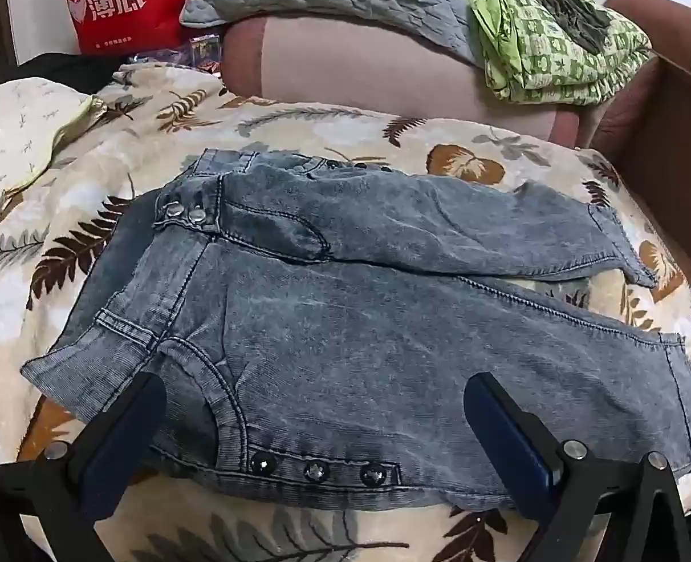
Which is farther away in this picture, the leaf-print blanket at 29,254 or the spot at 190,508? I'd go with the leaf-print blanket at 29,254.
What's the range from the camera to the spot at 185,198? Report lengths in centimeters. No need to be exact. 27 centimeters or so.
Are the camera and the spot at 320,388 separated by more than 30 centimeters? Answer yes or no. No.
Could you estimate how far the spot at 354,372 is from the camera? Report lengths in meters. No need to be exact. 0.22 meters from the camera.
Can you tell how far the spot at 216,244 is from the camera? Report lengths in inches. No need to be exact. 10 inches or so.
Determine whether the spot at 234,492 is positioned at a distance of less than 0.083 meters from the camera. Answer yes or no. No.
